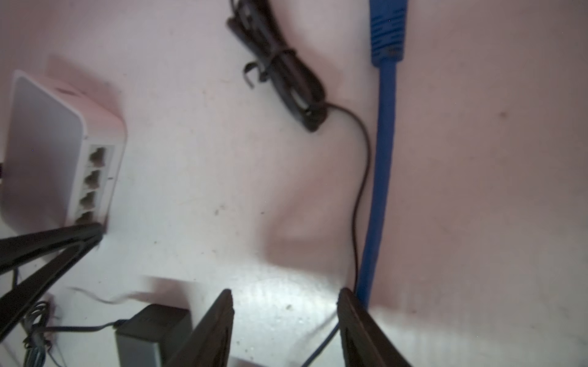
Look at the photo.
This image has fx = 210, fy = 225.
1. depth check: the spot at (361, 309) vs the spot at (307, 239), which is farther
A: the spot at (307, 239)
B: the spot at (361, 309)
A
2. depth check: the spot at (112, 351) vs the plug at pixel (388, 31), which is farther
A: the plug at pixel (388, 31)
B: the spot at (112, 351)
B
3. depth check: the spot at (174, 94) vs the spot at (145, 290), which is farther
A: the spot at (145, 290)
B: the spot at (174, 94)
A
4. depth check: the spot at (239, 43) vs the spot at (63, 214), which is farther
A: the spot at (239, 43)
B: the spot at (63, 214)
B
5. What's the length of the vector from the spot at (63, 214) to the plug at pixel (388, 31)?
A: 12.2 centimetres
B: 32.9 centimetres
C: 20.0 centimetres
C
